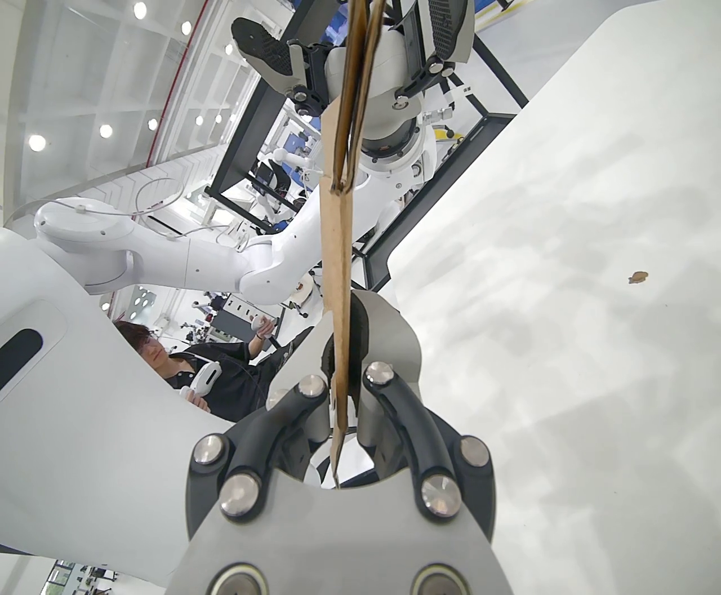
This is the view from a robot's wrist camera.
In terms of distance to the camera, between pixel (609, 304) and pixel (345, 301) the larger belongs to pixel (609, 304).
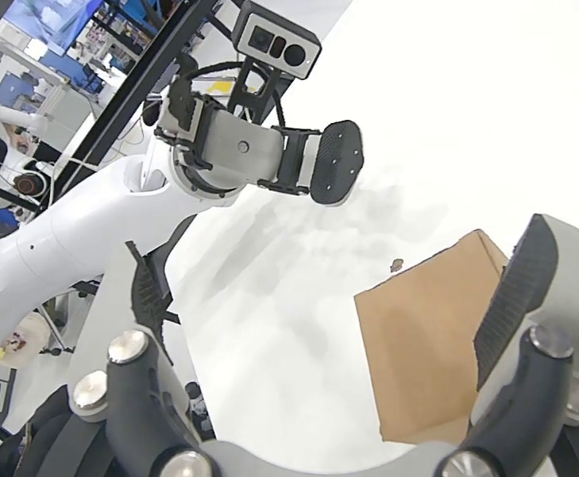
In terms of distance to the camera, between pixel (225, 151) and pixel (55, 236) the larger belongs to pixel (55, 236).
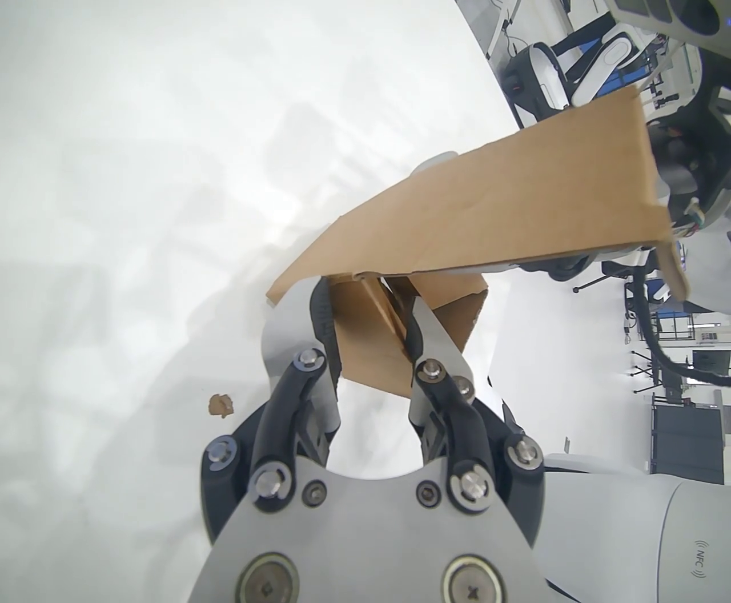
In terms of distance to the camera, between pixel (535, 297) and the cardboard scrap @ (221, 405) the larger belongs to pixel (535, 297).
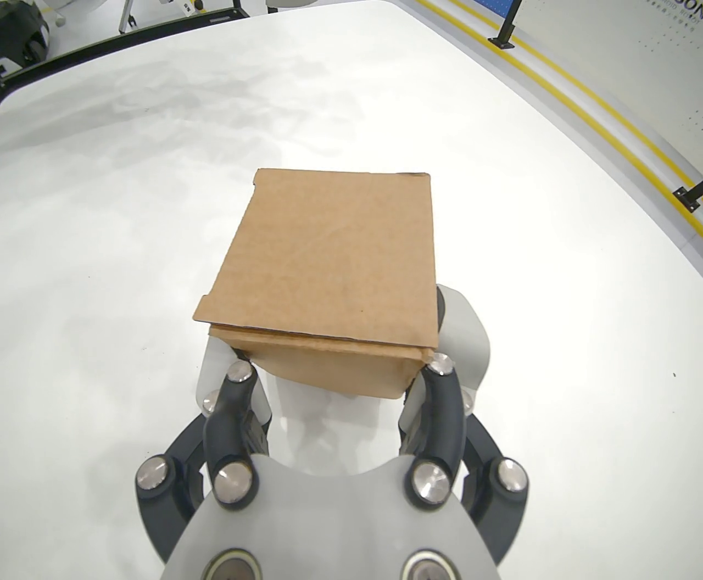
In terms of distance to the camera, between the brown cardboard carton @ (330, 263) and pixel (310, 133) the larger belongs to pixel (310, 133).
